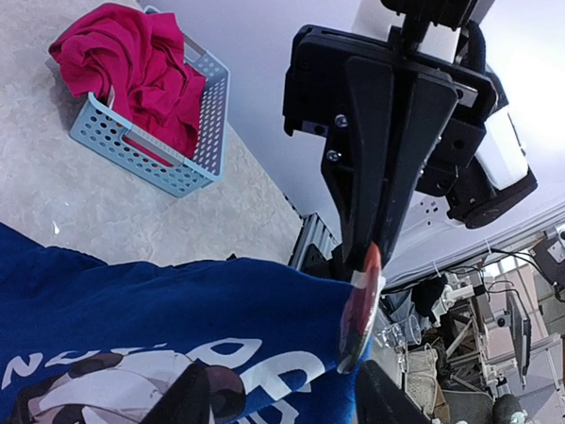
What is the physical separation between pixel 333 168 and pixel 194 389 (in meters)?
0.11

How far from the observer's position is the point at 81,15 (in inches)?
16.70

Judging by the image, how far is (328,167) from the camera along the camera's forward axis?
0.499 feet

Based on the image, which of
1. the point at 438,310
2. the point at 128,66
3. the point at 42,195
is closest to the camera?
the point at 42,195

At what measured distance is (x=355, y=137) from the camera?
0.11 meters

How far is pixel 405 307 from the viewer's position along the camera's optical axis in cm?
92.8

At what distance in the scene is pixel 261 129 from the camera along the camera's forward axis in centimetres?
74.2

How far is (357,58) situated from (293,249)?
23.22 inches

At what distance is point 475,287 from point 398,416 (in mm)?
898

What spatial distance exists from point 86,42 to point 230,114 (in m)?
0.46

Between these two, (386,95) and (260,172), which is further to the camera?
(260,172)

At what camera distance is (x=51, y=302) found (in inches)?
9.48

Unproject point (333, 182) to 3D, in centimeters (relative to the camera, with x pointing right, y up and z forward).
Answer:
(2.3, 1.3, 14.7)

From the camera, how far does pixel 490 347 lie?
3108mm

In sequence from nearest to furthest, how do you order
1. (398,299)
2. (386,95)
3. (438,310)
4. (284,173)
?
(386,95), (284,173), (398,299), (438,310)

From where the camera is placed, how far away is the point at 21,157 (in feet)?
0.94

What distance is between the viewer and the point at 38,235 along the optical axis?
0.910 ft

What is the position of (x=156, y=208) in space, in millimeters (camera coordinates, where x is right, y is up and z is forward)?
(-174, 5, 431)

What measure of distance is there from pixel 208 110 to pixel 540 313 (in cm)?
503.5

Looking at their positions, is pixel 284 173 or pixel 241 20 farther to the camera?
pixel 284 173

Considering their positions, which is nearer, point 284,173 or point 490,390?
point 284,173

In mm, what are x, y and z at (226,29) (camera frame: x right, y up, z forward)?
(-117, 388, 623)

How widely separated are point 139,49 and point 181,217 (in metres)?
0.25
